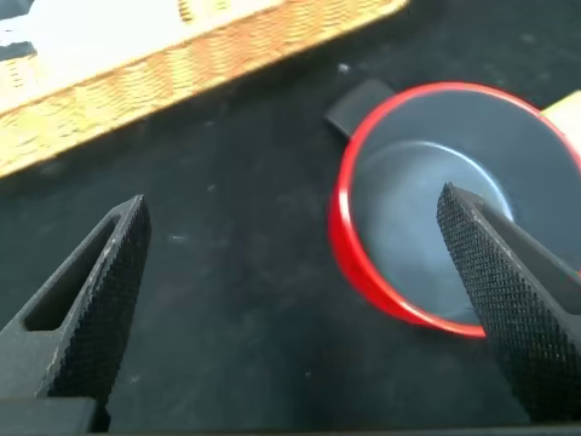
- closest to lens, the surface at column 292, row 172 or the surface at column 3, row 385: surface at column 3, row 385
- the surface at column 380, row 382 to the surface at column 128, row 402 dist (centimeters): 16
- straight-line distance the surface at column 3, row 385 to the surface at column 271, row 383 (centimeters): 21
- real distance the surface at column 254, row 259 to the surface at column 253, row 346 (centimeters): 6
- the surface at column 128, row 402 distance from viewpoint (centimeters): 24
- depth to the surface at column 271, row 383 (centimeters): 25
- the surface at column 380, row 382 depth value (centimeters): 26
